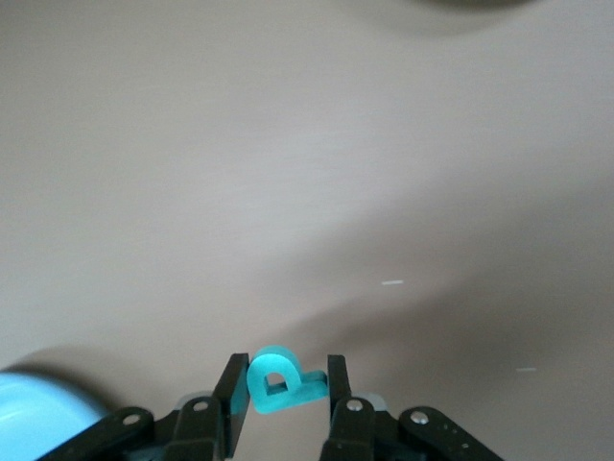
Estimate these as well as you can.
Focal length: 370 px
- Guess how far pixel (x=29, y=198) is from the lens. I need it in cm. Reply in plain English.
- Close to 28.0 cm.
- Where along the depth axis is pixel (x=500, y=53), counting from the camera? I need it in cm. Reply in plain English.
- Around 22.9 cm.
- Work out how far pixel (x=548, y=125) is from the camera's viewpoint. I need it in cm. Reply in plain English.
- Estimated at 22.8 cm.
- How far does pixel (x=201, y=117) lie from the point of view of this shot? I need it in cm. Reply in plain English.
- It's 25.8 cm away.
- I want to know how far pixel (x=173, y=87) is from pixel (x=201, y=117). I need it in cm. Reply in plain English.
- I'd say 3.0 cm.
